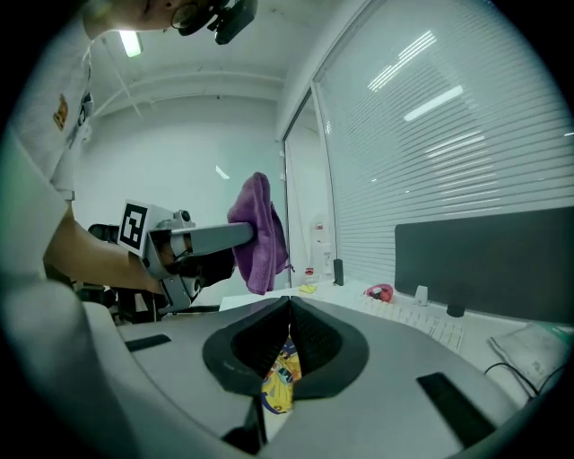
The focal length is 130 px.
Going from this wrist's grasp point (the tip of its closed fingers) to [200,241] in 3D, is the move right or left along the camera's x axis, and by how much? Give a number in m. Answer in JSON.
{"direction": "left", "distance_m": 0.093}

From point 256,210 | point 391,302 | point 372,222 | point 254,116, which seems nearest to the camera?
point 256,210

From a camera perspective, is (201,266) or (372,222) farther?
(372,222)

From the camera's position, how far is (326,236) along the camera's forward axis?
6.181 feet

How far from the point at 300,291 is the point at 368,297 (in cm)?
26.4

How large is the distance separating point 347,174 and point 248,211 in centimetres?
68.2

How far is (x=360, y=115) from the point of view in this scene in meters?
0.516

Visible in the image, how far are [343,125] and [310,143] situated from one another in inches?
50.87

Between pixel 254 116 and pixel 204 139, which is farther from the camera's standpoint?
pixel 254 116

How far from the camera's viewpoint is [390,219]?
0.457m

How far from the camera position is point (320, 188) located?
5.985 ft

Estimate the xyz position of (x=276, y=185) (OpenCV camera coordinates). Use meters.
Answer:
(-0.162, -0.589, 1.706)

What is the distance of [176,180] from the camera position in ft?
4.508

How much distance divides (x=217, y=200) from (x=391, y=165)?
5.522 ft

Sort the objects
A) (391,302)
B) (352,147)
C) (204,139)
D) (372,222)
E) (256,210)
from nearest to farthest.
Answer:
(256,210)
(391,302)
(372,222)
(352,147)
(204,139)

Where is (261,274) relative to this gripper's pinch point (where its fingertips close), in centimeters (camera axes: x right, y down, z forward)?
(-2.5, -0.2, 4.2)

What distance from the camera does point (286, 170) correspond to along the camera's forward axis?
67.92 inches

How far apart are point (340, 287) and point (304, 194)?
5.037 ft

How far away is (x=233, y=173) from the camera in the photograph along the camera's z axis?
1577 mm

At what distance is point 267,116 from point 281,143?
0.581 metres

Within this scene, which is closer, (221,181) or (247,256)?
(247,256)

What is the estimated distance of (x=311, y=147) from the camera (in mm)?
1763

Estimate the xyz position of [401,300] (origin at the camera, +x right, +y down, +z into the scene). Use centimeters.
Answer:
(35.6, 22.4, 32.8)

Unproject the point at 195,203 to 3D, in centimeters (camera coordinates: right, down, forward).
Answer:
(-113.9, -32.3, 145.2)

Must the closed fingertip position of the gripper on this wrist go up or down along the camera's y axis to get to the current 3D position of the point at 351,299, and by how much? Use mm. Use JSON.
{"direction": "down", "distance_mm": 145}

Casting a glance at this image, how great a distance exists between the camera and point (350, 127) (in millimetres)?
598

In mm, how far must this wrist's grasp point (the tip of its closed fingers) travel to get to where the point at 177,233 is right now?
131
